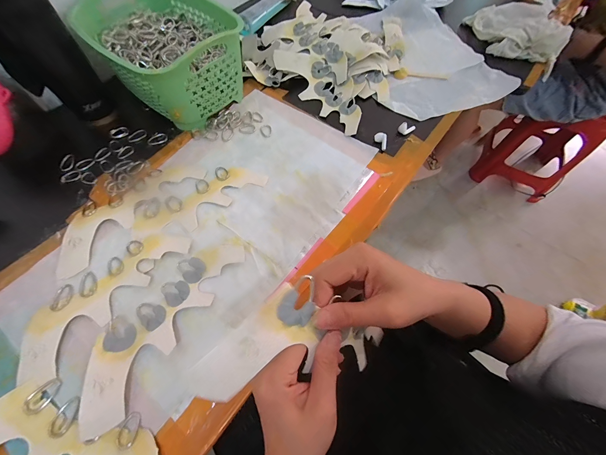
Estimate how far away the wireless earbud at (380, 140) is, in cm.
43.9
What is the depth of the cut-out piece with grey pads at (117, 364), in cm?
30.7
